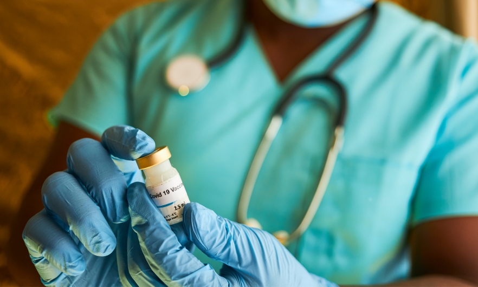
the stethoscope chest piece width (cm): 4.0
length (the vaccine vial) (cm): 4.5
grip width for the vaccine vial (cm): 2.1
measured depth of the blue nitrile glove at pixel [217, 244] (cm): 30.8
